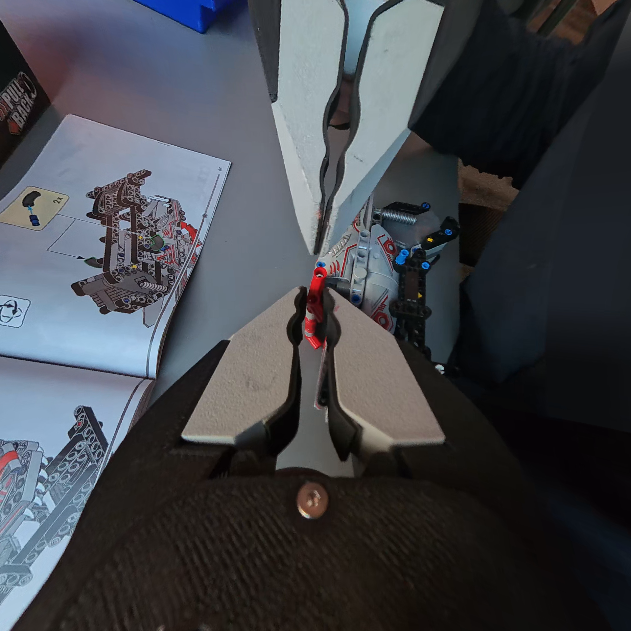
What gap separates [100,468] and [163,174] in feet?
0.685

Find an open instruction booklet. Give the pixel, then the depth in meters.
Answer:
(102, 273), 0.169 meters

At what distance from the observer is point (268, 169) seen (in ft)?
0.801

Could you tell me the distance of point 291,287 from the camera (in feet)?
0.692

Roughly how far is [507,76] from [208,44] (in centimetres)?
29.0

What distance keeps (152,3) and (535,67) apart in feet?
1.200

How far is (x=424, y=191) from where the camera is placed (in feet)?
0.935

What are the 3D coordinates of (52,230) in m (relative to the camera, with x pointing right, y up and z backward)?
(-0.175, 0.056, -0.176)

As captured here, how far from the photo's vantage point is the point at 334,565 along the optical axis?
0.042 meters

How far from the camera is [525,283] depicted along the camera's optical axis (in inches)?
7.03

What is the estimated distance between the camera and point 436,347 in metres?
0.225

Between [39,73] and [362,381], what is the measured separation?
0.353 metres

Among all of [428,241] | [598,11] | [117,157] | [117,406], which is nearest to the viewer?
[117,406]

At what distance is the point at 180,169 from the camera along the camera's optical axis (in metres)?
0.221

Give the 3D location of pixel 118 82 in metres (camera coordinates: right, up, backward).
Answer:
(-0.174, 0.206, -0.234)

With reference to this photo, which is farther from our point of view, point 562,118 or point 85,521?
point 562,118

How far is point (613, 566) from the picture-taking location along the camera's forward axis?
0.124 metres

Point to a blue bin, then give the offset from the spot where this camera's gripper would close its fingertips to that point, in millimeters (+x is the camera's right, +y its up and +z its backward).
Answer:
(204, 10), offset (-111, 291, -114)

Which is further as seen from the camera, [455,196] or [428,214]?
[455,196]
